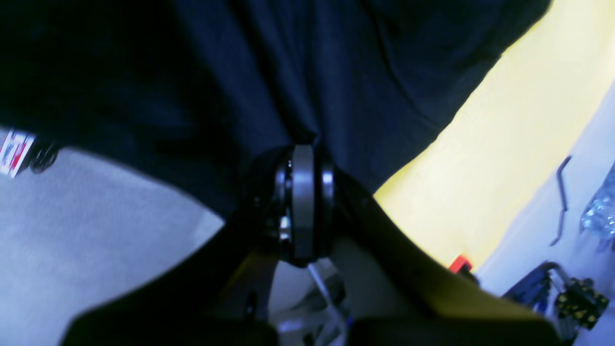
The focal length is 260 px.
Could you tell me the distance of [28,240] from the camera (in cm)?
75.2

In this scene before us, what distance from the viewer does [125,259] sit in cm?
89.1

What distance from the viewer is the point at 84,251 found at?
0.83 m

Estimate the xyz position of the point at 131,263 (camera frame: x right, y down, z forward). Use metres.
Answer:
(-0.612, 0.310, 0.907)

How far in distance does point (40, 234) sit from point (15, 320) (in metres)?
0.33

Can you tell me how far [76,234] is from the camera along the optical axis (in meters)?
0.80

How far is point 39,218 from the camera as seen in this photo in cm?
74.5

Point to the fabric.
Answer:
(336, 72)

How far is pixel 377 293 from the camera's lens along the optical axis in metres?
0.06

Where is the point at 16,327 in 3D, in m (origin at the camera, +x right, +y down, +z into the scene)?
(-0.935, 0.491, 0.817)

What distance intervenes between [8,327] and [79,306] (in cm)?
19.4

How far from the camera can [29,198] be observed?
0.72 m

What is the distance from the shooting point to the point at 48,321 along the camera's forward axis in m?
0.86

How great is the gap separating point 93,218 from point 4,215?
202mm

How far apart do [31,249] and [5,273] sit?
0.10 metres
